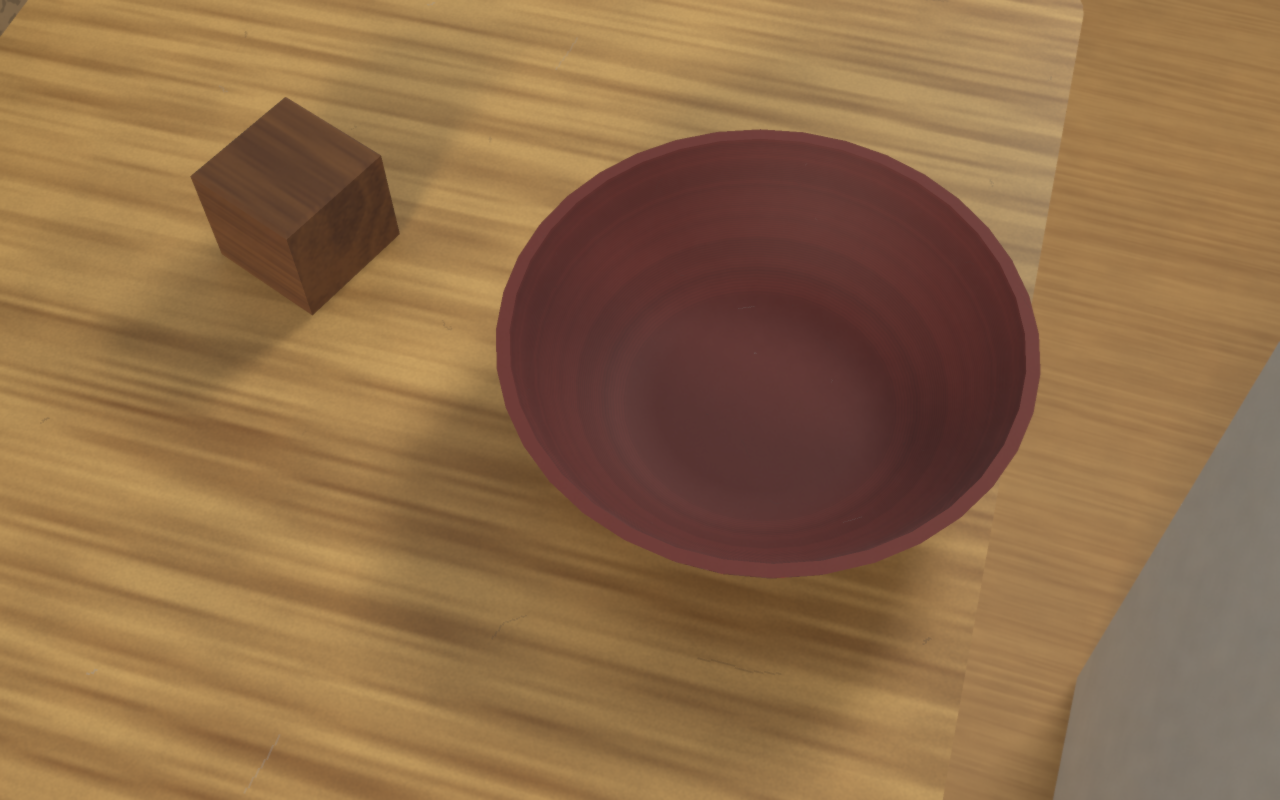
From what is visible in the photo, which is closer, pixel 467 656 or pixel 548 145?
pixel 467 656

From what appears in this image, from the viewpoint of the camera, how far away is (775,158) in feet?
1.173

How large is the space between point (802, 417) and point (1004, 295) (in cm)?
5.3

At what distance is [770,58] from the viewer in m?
0.413

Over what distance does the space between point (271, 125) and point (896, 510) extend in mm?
173

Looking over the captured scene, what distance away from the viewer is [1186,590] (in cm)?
82.7

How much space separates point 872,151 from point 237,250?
15.6 centimetres

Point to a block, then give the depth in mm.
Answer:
[298, 204], 347 mm

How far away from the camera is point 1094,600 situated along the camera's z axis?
3.877ft

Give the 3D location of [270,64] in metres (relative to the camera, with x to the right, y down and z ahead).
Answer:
(-0.102, -0.093, 0.415)

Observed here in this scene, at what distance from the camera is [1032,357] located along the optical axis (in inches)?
12.62

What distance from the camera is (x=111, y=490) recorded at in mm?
344

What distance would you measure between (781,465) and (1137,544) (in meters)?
0.948

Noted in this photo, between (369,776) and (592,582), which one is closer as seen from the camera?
(369,776)

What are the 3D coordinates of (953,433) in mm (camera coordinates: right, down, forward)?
(69, 7, 332)

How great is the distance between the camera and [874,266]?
1.176 ft

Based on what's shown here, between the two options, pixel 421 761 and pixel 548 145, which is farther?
pixel 548 145

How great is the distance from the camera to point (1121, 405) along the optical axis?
1278 mm
